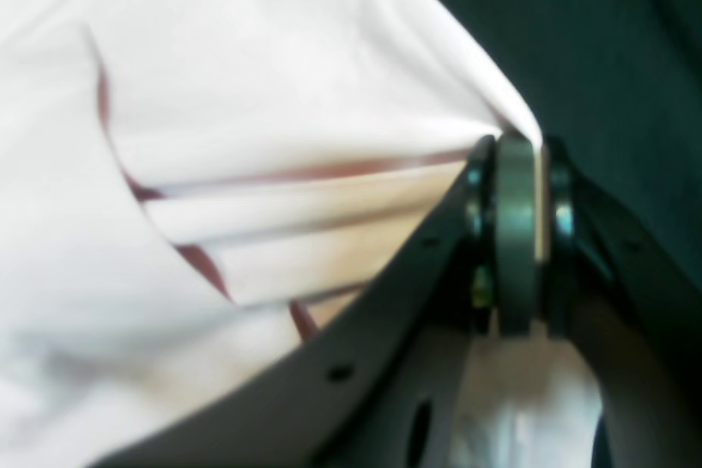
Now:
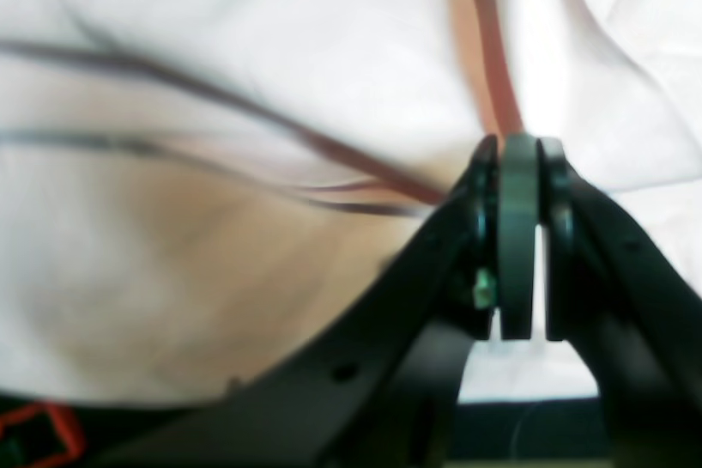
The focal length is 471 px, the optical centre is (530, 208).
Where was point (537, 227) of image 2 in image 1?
moved
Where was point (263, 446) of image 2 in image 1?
on the gripper
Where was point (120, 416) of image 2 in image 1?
out of view
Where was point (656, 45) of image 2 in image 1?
hidden
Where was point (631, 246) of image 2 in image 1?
on the gripper
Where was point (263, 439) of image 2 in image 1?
on the gripper
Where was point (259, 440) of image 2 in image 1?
on the gripper
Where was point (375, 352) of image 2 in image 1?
on the gripper
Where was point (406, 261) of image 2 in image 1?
on the gripper
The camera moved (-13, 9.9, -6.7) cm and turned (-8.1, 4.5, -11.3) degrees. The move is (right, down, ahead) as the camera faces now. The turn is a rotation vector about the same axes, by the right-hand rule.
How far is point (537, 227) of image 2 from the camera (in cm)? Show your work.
In image 1: it moved, so can't triangulate
Depth by eye ≈ 9.4 cm
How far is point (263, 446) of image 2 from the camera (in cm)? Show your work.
In image 1: it moves with the camera, so can't triangulate
Depth by eye ≈ 4.7 cm
